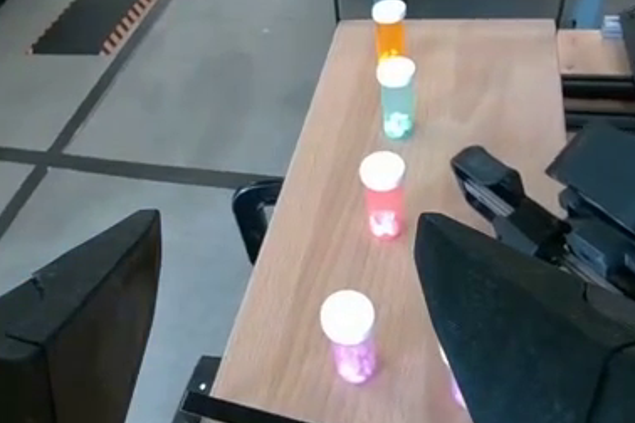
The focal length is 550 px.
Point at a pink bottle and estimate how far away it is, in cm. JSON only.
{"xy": [345, 308], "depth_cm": 27.3}
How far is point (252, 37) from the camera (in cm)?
244.0
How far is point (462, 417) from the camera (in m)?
0.279
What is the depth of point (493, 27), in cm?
49.6
